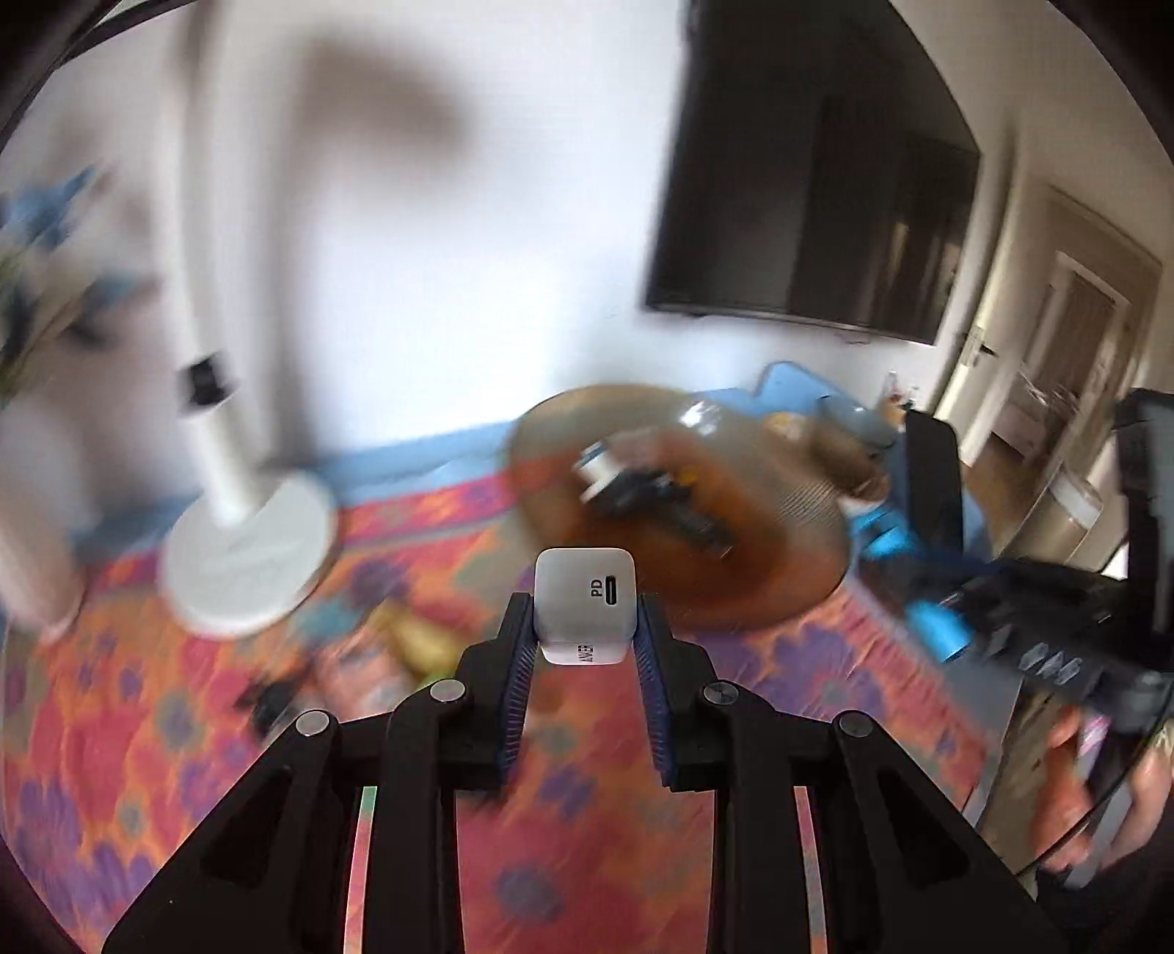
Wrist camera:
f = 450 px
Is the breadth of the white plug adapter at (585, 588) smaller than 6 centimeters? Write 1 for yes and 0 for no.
1
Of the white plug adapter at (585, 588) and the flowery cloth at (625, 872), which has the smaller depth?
the white plug adapter
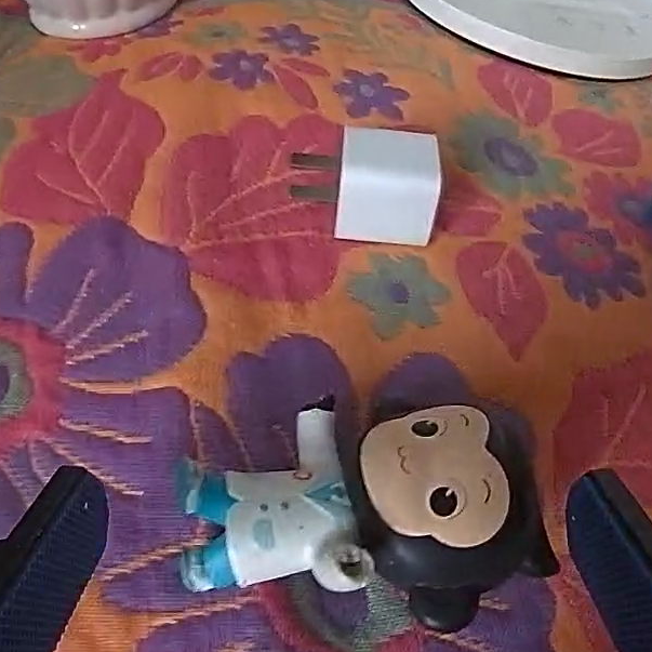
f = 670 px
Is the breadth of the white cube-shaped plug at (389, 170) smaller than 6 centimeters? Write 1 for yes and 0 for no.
1
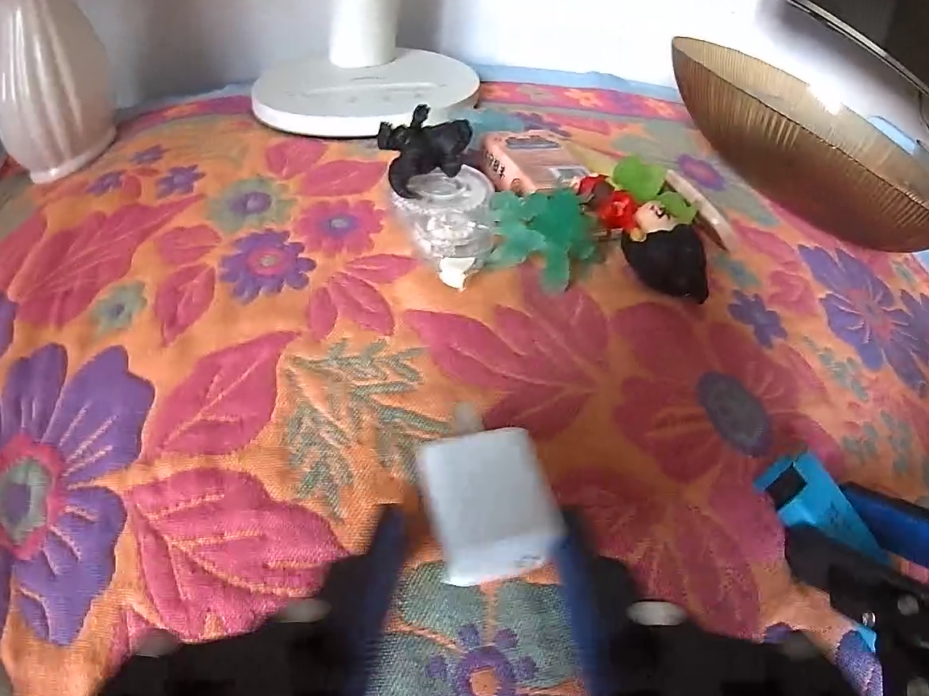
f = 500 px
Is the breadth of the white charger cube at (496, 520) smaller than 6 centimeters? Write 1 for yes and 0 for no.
1
